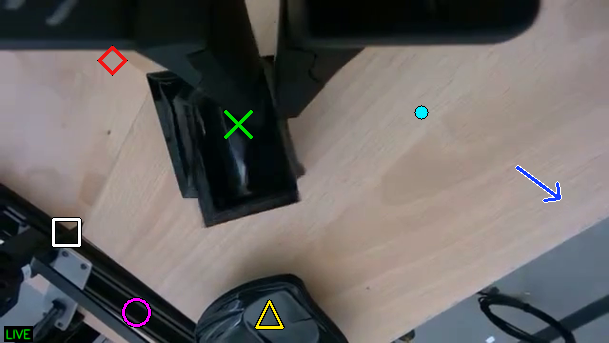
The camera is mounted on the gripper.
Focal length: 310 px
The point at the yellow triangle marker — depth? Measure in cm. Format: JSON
{"result_cm": 15}
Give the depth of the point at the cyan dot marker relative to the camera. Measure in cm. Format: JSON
{"result_cm": 12}
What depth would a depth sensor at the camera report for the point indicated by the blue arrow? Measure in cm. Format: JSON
{"result_cm": 12}
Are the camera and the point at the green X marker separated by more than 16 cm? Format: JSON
{"result": false}
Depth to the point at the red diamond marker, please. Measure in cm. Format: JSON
{"result_cm": 31}
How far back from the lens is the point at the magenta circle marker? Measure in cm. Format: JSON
{"result_cm": 43}
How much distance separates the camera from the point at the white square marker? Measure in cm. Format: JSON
{"result_cm": 42}
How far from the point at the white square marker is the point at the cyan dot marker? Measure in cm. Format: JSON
{"result_cm": 48}
